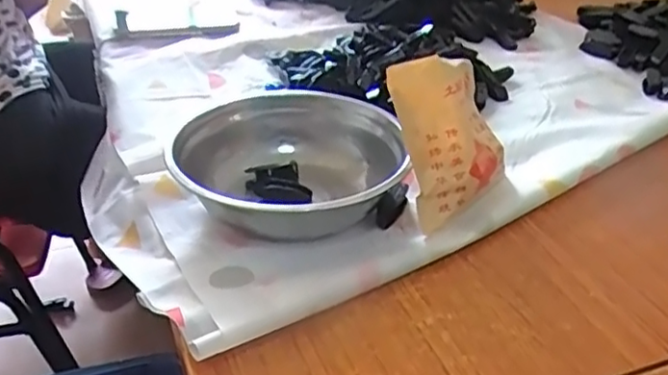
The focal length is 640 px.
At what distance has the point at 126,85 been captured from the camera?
70.8 cm

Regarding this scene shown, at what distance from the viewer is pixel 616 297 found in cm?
49.2

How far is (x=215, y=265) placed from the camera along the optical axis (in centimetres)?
48.4

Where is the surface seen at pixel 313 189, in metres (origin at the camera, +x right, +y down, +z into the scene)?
(-0.019, 0.002, 0.581)

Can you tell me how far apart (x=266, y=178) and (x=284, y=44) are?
1.027 feet

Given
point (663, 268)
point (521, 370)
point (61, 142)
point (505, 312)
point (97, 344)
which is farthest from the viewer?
point (97, 344)

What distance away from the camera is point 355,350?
17.09 inches

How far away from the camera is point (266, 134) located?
0.614 meters

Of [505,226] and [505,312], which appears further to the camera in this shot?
[505,226]

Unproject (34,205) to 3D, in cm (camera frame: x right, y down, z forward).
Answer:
(-38.6, 2.3, 82.4)

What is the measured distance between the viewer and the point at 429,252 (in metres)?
0.514

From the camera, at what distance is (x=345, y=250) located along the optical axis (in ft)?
1.709

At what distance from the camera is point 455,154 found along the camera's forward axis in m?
0.531

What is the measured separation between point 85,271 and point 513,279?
1022 mm

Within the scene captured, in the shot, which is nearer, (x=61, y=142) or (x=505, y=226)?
(x=505, y=226)

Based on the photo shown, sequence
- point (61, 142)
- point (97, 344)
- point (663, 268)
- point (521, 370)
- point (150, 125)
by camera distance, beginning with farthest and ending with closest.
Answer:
point (97, 344) → point (61, 142) → point (150, 125) → point (663, 268) → point (521, 370)

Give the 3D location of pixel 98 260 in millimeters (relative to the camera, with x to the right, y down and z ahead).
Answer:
(-464, 143, 1263)

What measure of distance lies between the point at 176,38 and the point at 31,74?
0.189 meters

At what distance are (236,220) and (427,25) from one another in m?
0.401

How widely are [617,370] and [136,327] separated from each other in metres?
0.971

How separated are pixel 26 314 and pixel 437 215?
66.2 cm

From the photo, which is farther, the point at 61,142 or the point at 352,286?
the point at 61,142

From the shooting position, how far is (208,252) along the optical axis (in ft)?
1.641
